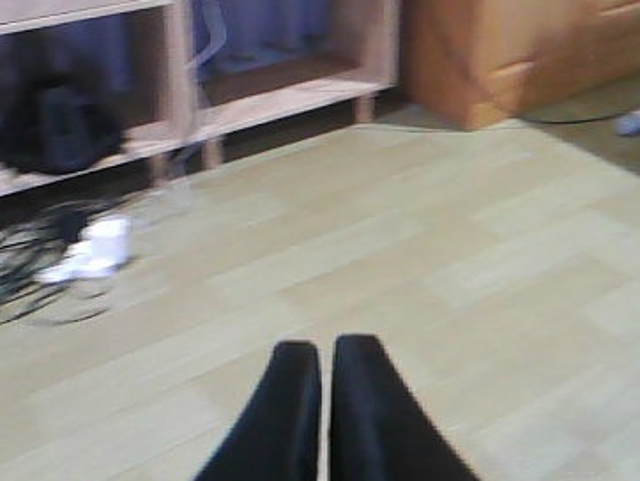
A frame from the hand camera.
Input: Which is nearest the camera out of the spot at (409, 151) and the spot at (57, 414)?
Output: spot at (57, 414)
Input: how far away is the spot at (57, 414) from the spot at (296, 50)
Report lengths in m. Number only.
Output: 1.33
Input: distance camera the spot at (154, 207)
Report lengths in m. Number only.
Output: 1.95
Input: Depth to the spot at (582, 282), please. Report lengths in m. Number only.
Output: 1.67
